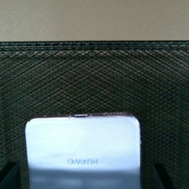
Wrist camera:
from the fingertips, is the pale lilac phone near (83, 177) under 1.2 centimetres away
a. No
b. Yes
a
